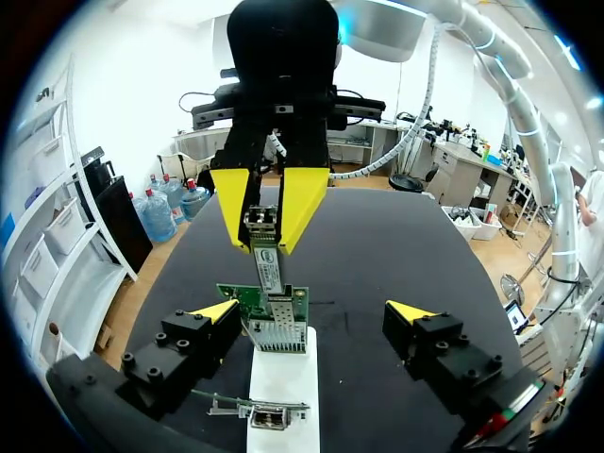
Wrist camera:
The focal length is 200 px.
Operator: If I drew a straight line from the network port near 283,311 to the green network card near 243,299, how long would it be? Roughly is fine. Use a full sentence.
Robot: Measured point to point, the network port near 283,311 and the green network card near 243,299 are 3 centimeters apart.
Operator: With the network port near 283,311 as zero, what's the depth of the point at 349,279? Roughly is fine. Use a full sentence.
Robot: The point at 349,279 sits deeper in the scene than the network port near 283,311, by 17 centimeters.
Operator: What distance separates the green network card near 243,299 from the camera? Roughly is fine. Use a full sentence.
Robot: The green network card near 243,299 sits 14 centimeters from the camera.
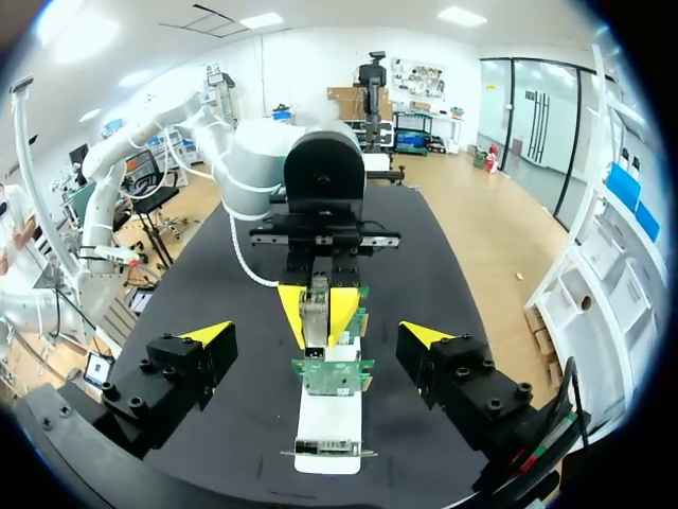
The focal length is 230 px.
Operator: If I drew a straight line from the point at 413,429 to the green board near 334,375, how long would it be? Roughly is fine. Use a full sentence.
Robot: Measured point to point, the point at 413,429 and the green board near 334,375 are 16 centimeters apart.
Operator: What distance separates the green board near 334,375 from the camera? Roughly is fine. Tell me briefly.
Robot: The green board near 334,375 sits 18 centimeters from the camera.
